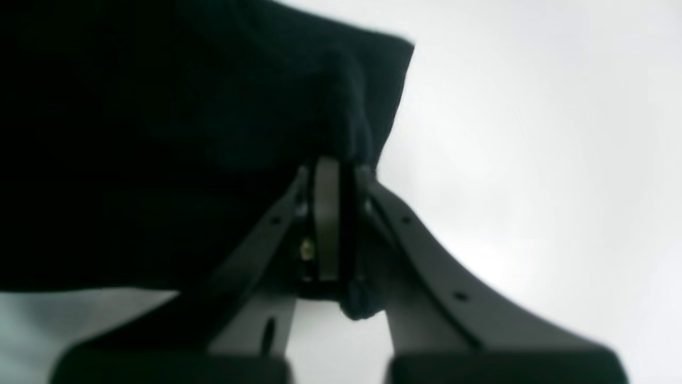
Is pixel x=680, y=288 farther from the camera than pixel x=283, y=143?
A) No
B) Yes
B
What is the depth value of pixel x=277, y=152?
A) 143 millimeters
B) 253 millimeters
A
How far does pixel x=147, y=210 lie from the point of view of this shot?
A) 136 millimeters
B) 30 millimeters
C) 288 millimeters
D) 64 millimeters
A
What's farther from the viewpoint: pixel x=676, y=297 or pixel x=185, y=193?
A) pixel x=676, y=297
B) pixel x=185, y=193
A
